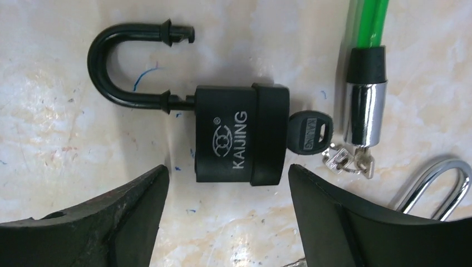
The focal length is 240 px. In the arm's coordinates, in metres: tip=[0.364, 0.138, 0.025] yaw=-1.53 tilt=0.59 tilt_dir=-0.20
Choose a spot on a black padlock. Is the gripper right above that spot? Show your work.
Black padlock: pixel (239, 133)
Going straight down, the gripper lands at: (229, 168)
Error right in the picture ≈ 0.002 m
Error up in the picture ≈ 0.028 m
Picture right, in the arm's axes = (cos(yaw), sin(yaw)) = (cos(-1.53), sin(-1.53)) = (0.041, -0.999)
Picture up, in the arm's axes = (-sin(yaw), cos(yaw)) = (0.999, 0.041)
Move = error right × picture right + error up × picture up = 0.002 × (0.041, -0.999) + 0.028 × (0.999, 0.041) = (0.028, -0.001) m
Target = tip + move = (0.364, 0.138) + (0.028, -0.001) = (0.392, 0.137) m
Length of the move = √(0.028² + (-0.001)²) = 0.028 m
Lined up (within 0.02 m)? 0.028 ≥ 0.02, so no
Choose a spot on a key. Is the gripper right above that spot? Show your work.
Key: pixel (311, 133)
Going straight down, the gripper lands at: (229, 168)
Error right in the picture ≈ 0.045 m
Error up in the picture ≈ 0.024 m
Picture right, in the arm's axes = (cos(yaw), sin(yaw)) = (cos(-1.53), sin(-1.53)) = (0.041, -0.999)
Picture up, in the arm's axes = (-sin(yaw), cos(yaw)) = (0.999, 0.041)
Move = error right × picture right + error up × picture up = 0.045 × (0.041, -0.999) + 0.024 × (0.999, 0.041) = (0.026, -0.044) m
Target = tip + move = (0.364, 0.138) + (0.026, -0.044) = (0.390, 0.094) m
Length of the move = √(0.026² + (-0.044)²) = 0.051 m
Lined up (within 0.02 m)? 0.051 ≥ 0.02, so no
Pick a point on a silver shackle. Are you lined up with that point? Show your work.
Silver shackle: pixel (439, 186)
Going straight down, the gripper lands at: (229, 168)
Error right in the picture ≈ 0.181 m
Error up in the picture ≈ -0.035 m
Picture right, in the arm's axes = (cos(yaw), sin(yaw)) = (cos(-1.53), sin(-1.53)) = (0.041, -0.999)
Picture up, in the arm's axes = (-sin(yaw), cos(yaw)) = (0.999, 0.041)
Move = error right × picture right + error up × picture up = 0.181 × (0.041, -0.999) + (-0.035) × (0.999, 0.041) = (-0.028, -0.182) m
Target = tip + move = (0.364, 0.138) + (-0.028, -0.182) = (0.336, -0.044) m
Length of the move = √((-0.028)² + (-0.182)²) = 0.184 m
Lined up (within 0.02 m)? 0.184 ≥ 0.02, so no
